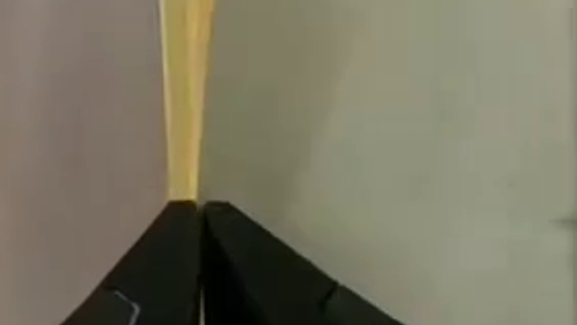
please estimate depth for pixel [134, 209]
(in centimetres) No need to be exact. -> Roughly 13 centimeters.
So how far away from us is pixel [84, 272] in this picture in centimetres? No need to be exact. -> Roughly 13 centimeters.
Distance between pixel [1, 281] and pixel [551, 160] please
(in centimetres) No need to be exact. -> Roughly 11 centimeters.
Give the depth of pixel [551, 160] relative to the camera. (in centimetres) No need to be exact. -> Roughly 13 centimeters.
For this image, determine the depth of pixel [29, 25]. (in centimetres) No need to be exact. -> Roughly 12 centimeters.
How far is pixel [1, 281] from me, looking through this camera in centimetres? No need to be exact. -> Roughly 13 centimeters.
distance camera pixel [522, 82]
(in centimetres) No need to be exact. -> Roughly 13 centimeters.
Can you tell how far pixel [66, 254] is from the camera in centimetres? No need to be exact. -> Roughly 13 centimeters.
